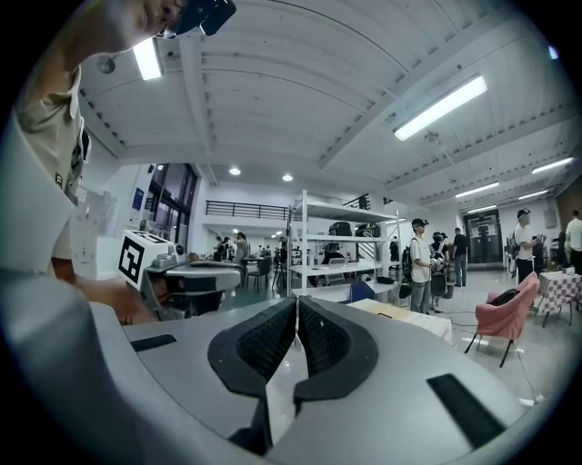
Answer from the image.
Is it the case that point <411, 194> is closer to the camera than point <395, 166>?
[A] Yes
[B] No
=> B
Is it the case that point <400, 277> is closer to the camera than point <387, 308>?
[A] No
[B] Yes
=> A
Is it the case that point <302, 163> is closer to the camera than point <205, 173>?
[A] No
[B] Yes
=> B
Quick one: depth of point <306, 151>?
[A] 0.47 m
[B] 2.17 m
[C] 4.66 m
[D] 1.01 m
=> B
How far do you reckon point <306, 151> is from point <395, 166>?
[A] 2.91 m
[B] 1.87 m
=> B
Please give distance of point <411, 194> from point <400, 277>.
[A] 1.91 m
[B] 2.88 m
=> B
